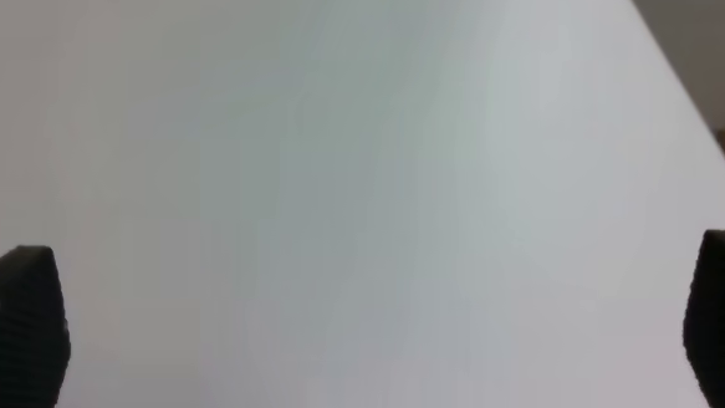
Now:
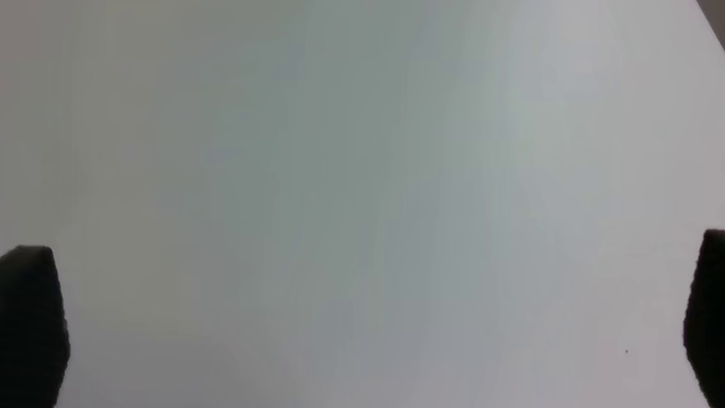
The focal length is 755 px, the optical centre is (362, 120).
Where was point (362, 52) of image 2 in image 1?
[329, 104]
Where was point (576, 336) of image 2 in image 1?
[532, 377]
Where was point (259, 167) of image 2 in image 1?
[229, 217]
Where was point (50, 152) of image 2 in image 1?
[24, 205]
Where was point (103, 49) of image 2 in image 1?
[77, 103]
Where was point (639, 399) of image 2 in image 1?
out of view
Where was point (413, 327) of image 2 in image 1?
[377, 371]
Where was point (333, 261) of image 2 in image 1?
[301, 308]
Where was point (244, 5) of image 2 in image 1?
[215, 59]
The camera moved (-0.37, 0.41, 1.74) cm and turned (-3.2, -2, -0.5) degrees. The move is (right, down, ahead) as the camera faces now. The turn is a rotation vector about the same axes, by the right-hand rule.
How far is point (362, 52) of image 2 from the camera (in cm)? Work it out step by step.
In image 1: (329, 104)
Lens distortion: small
With the camera's turn undone = (329, 104) rotated by (3.2, 2, 0.5) degrees = (356, 62)
Shift in y = 62 - 52 = 10 px
Pixels from centre = 62 - 120 = -58 px
Depth = (focal length × move down - pixels from centre × move ahead) / shift = (755 × 0.41 - (-58) × 1.74) / 10 = (309.55 - (-100.92)) / 10 = 410.47 / 10 = 41.0 cm
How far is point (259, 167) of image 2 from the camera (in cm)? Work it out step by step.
In image 1: (229, 217)
Lens distortion: small
With the camera's turn undone = (229, 217) rotated by (3.2, 2, 0.5) degrees = (256, 173)
Shift in y = 173 - 167 = 6 px, too small to triangulate
Depth by eye ≈ 35.5 cm
